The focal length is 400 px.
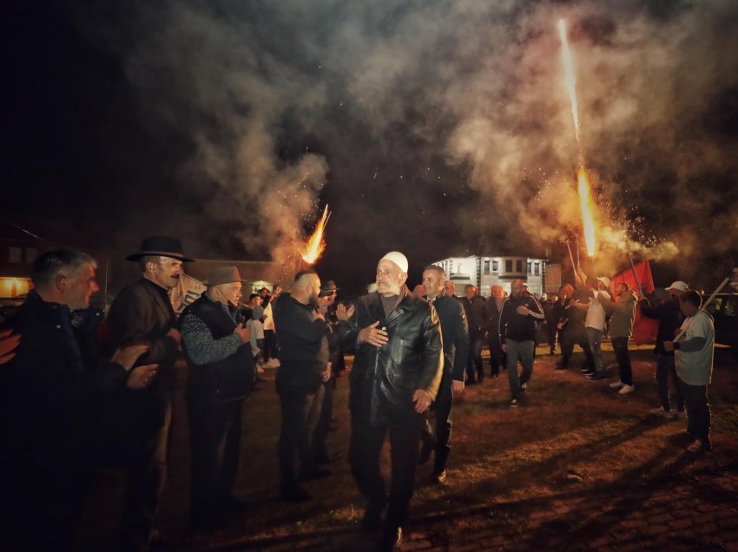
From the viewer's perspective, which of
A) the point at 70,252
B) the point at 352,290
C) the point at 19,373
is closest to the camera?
the point at 19,373

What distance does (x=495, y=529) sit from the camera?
3742mm

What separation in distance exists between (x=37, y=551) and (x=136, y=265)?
4585 cm

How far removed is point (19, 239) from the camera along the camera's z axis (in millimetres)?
32125

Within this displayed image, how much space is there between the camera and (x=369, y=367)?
11.7ft

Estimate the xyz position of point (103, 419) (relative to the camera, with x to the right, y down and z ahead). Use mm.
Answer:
(-1903, 1031, 2895)

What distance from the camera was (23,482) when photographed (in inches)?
87.7

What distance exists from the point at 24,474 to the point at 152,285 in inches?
65.9

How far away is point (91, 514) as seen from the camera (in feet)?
13.6

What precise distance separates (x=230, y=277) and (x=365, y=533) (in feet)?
8.88

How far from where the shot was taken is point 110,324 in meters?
3.21

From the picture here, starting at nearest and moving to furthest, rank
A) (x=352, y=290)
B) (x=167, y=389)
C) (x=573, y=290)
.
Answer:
(x=167, y=389) < (x=573, y=290) < (x=352, y=290)

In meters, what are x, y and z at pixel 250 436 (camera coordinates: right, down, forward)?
(-1.91, 2.59, 6.51)

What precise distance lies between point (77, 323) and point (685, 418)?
888 centimetres

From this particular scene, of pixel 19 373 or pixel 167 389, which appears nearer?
pixel 19 373

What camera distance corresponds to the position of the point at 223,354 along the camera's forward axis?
3.79m

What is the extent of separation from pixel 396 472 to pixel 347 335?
4.05 feet

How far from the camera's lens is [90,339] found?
2721 millimetres

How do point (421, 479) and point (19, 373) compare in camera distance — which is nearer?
point (19, 373)

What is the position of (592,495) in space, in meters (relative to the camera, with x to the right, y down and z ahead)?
(2.44, 2.39, 4.39)

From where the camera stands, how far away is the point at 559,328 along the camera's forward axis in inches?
507

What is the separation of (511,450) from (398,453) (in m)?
3.02
